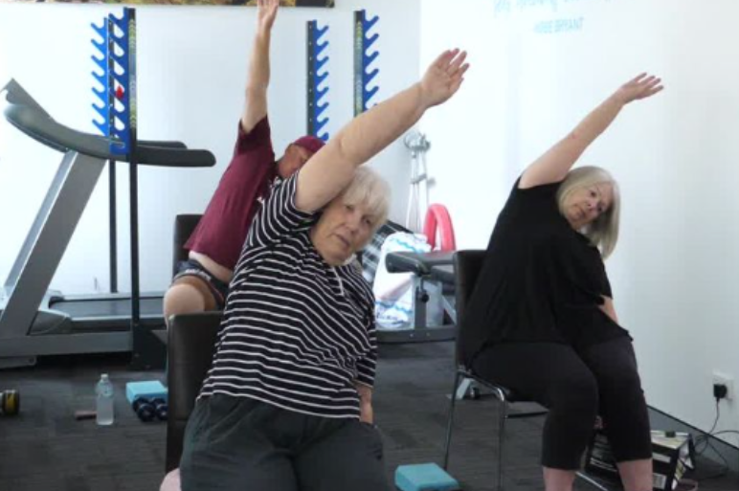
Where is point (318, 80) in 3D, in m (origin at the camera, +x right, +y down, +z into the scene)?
(-0.27, -0.87, 6.44)

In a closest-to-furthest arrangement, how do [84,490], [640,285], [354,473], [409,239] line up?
[354,473] → [84,490] → [640,285] → [409,239]

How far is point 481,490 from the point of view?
12.6 feet

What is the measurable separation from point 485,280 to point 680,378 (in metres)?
1.18

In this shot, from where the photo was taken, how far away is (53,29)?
20.5 ft

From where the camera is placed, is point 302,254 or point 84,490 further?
point 84,490

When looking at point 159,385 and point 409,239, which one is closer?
point 159,385

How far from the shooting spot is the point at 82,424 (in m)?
4.56

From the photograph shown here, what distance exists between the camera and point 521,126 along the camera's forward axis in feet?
18.2

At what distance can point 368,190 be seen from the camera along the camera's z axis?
2426 millimetres

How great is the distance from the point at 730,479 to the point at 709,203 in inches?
36.0

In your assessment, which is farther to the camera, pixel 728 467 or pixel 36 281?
pixel 36 281

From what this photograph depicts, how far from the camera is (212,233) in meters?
3.42

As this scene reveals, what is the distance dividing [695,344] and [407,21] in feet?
10.4

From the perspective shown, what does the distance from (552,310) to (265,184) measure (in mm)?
904

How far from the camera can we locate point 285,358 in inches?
93.6

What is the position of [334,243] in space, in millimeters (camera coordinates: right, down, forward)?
(-70, -4, 2435)

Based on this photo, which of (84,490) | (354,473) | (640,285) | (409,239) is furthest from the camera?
(409,239)

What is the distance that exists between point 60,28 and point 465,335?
3.54 m

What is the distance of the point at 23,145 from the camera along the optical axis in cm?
625

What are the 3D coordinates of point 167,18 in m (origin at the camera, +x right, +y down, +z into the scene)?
(-1.07, -1.20, 6.45)

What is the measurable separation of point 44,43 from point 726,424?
393 centimetres

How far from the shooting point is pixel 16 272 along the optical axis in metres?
5.73
